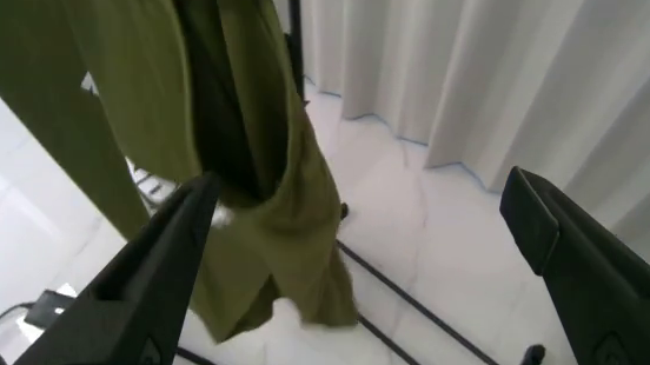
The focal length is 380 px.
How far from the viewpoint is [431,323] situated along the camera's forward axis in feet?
3.529

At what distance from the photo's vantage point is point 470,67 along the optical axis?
112.6 centimetres

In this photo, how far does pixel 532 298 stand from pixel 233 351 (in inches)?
34.86

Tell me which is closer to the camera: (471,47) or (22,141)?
(471,47)

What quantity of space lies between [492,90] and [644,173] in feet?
1.484

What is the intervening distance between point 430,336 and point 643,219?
2.226 ft

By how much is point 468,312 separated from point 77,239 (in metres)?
1.255

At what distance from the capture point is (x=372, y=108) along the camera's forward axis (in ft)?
5.108

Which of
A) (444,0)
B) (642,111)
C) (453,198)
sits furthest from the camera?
(453,198)

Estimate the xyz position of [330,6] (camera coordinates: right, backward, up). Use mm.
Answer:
(19, -1368, 627)

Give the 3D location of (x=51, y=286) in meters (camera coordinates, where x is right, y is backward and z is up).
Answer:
(-0.829, -1.146, -0.316)

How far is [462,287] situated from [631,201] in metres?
0.509

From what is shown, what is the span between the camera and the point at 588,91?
963mm

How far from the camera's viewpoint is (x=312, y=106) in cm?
164.8

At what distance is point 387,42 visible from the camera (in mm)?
1327

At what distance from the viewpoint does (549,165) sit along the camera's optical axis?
3.810 ft

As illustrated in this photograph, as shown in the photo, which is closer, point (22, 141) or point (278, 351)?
point (278, 351)

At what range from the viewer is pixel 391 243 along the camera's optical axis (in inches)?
48.84

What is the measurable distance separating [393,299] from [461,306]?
0.649 feet

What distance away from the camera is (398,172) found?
4.659ft

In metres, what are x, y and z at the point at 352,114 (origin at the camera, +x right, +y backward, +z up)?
(0.114, -1.574, 0.278)

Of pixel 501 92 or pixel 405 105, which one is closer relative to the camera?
pixel 501 92

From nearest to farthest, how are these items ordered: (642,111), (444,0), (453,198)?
(642,111)
(444,0)
(453,198)
